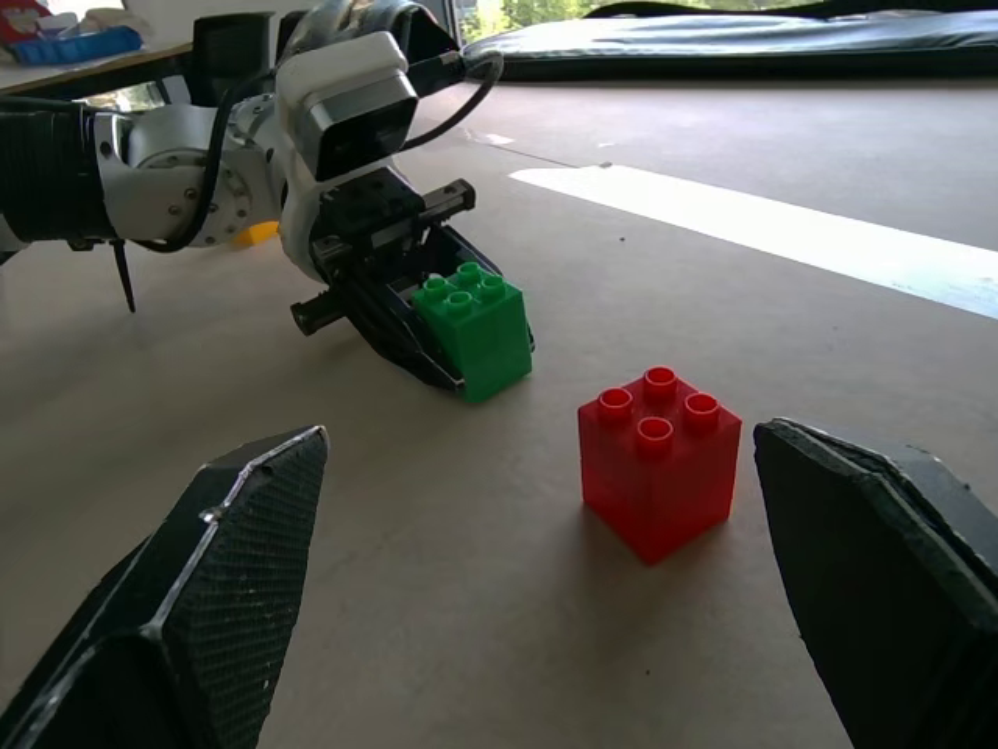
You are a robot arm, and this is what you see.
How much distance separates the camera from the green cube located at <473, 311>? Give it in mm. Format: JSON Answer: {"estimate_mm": 227}
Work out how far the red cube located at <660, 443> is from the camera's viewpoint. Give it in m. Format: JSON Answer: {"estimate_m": 0.150}
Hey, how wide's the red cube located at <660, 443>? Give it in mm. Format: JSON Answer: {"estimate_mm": 50}
